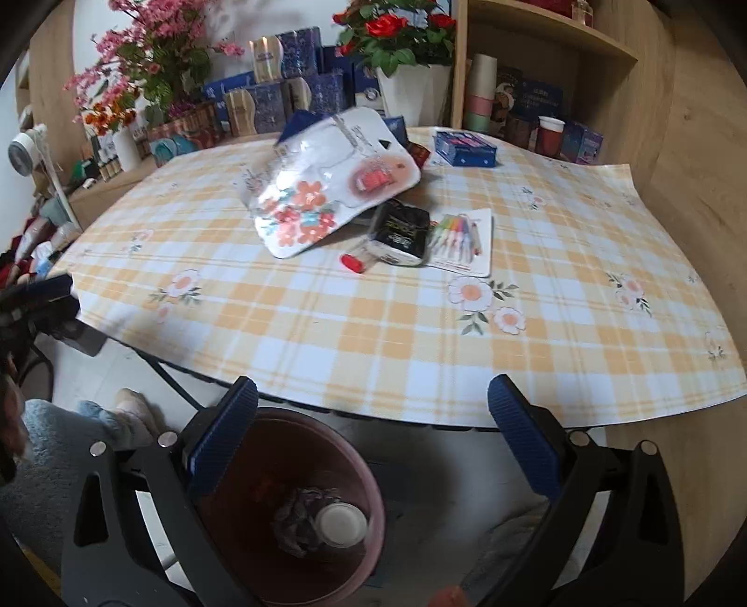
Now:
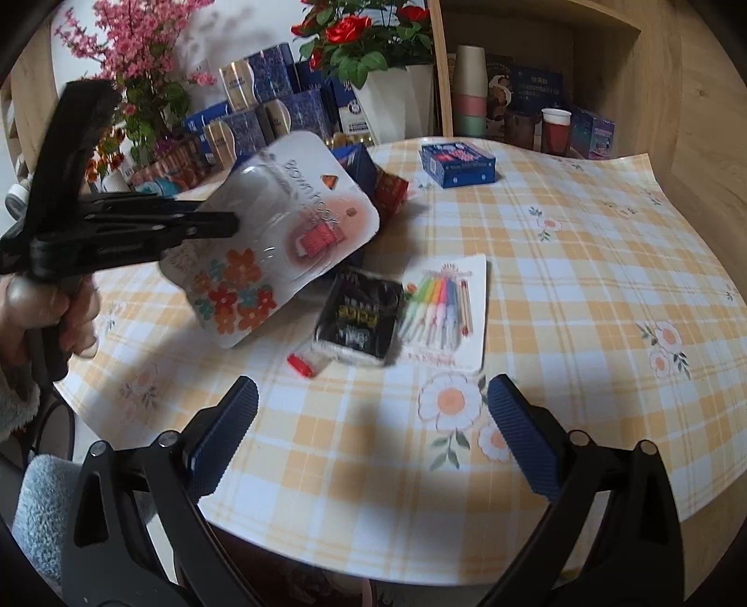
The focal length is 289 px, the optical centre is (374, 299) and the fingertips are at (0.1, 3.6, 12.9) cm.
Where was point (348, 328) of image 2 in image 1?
[396, 235]
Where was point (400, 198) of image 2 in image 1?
[423, 164]
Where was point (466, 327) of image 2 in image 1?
[477, 249]
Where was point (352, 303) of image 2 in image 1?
[396, 220]
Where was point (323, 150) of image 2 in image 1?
[380, 122]
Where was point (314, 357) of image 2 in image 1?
[364, 257]
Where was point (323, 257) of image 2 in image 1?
[377, 193]
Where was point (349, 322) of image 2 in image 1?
[396, 231]
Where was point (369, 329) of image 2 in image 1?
[411, 238]
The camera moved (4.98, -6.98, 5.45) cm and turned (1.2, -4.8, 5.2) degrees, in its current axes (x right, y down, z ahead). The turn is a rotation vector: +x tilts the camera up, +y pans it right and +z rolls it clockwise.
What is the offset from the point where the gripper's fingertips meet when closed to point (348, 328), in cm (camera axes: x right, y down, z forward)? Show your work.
Match in image 1: (396, 235)
Lens distortion: small
Without the rotation = (396, 235) rotated by (-1.2, 4.8, -5.2) degrees = (415, 238)
Disparity in y = 238 − 328 = -90 px
Pixels from centre = 238 − 299 = -61 px
Depth = (focal length × move down − pixels from centre × move ahead) / disparity = (289 × (-6.98) − (-61) × 5.45) / (-90) = (-2017.22 − (-332.45)) / (-90) = -1684.77 / (-90) = 18.7 cm
Right of the camera = (x − centre x) × depth / focal length = (348 − 374) × 18.7 / 289 = -1.7 cm
Down from the camera = (y − centre y) × depth / focal length = (328 − 299) × 18.7 / 289 = 1.9 cm
From the fingertips = (right, down, depth) − fingertips = (-1.7, 1.9, 18.7) − (0.1, 3.6, 12.9) = (-1.8, -1.7, 5.8) cm
Would closing now pinch that exact spot? no
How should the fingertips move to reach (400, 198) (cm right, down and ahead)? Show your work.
Match in image 1: (423, 164)
Lens distortion: too large to triangulate
Depth ≈ 28.1 cm
Right of the camera ≈ 2.7 cm
Down from the camera ≈ -10.3 cm
From the fingertips = (right, down, depth) − fingertips = (2.7, -10.3, 28.1) − (0.1, 3.6, 12.9) = (2.6, -13.9, 15.2) cm
Would closing now pinch that exact spot? no
